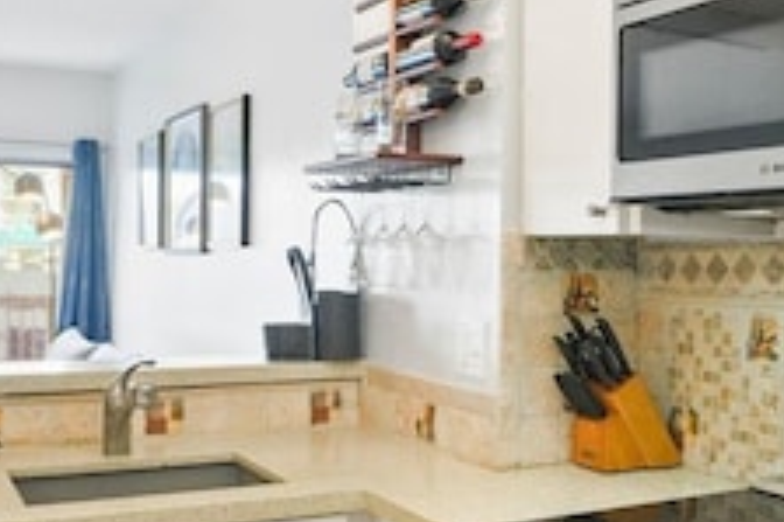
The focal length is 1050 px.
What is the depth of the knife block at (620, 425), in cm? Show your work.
Edges: (569, 449), (679, 449)
Real span ≈ 21.5 cm
Span in the image = 679 − 569 = 110 px
Depth = focal length × real span / span in the image = 1050 × 21.5 / 110 = 205.2 cm
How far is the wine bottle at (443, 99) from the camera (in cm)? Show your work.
Edges: (392, 108), (484, 82)
Real span ≈ 20.3 cm
Span in the image = √((484 − 392)² + (108 − 82)²) = 96 px
Depth = focal length × real span / span in the image = 1050 × 20.3 / 96 = 222.0 cm
